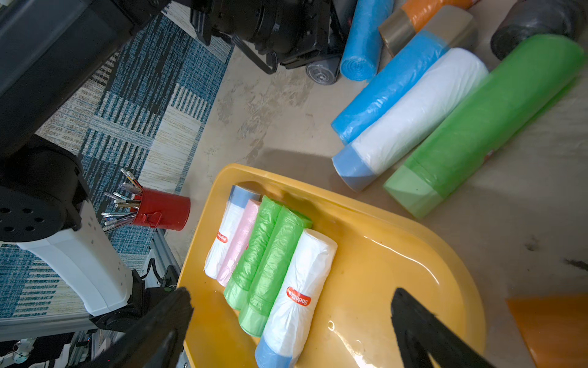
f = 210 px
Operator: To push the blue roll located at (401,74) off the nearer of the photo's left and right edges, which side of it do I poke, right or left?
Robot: left
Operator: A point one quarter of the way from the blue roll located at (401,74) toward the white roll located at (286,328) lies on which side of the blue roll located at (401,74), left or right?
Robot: left
